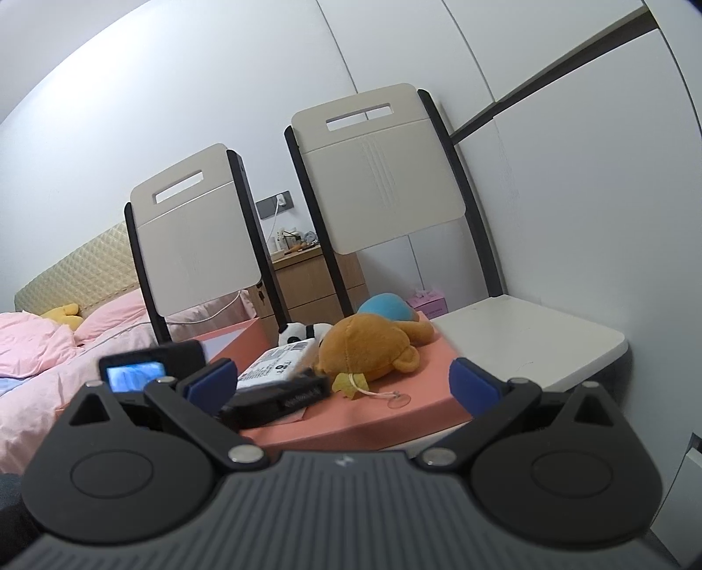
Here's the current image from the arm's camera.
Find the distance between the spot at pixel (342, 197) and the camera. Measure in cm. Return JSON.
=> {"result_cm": 65.1}
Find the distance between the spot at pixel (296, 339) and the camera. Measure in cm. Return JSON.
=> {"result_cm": 52.2}
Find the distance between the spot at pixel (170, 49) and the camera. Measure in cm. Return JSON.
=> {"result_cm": 136.4}
